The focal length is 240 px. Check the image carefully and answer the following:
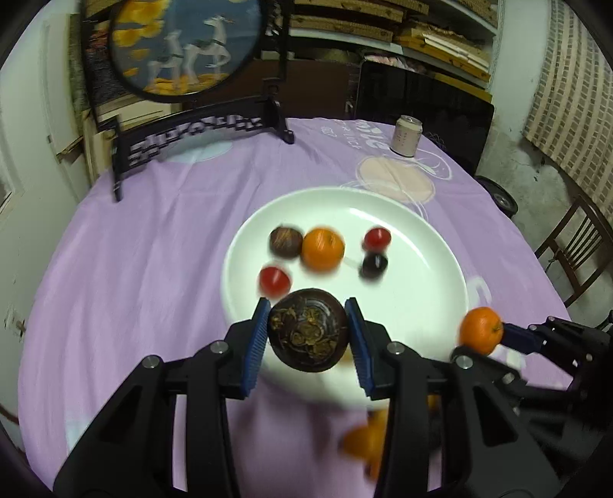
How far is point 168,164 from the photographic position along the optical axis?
39.4 centimetres

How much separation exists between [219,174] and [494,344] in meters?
0.430

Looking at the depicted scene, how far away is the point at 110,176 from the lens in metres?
0.363

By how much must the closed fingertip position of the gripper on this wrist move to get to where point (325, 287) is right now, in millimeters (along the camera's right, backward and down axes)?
(20, -108, 10)

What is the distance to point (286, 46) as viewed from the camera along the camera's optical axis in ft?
1.184

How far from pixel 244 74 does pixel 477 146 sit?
1470 millimetres

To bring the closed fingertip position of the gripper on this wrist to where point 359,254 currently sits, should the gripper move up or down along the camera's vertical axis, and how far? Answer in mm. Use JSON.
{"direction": "up", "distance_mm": 22}

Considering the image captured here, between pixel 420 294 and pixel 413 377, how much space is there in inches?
7.99

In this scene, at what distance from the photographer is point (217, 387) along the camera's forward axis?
0.058m

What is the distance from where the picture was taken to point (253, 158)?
420 millimetres

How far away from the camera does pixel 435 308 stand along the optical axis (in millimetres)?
224

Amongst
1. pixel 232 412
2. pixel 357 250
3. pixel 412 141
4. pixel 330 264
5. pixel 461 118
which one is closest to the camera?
pixel 232 412

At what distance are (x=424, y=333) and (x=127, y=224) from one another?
1.372 feet

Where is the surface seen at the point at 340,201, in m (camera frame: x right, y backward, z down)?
(0.045, -0.307, -0.055)

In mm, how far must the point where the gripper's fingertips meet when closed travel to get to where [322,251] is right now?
103

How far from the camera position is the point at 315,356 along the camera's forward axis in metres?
0.095

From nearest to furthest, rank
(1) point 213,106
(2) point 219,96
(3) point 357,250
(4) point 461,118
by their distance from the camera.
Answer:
(3) point 357,250
(1) point 213,106
(2) point 219,96
(4) point 461,118

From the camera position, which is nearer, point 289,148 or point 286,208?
point 286,208

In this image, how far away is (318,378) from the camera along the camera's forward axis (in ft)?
0.558

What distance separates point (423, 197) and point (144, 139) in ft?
1.755

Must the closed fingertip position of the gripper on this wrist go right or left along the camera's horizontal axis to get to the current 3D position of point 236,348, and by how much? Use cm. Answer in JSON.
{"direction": "left", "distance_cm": 2.6}

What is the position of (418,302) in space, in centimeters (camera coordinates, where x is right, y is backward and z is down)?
(12.3, -23.3, 6.5)

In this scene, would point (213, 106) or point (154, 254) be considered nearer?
point (154, 254)

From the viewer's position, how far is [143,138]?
1.109ft

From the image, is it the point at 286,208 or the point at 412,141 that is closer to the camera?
the point at 286,208

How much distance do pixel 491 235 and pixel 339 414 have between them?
38.3 cm

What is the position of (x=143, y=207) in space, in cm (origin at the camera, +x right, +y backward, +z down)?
(-26.2, -30.9, -5.8)
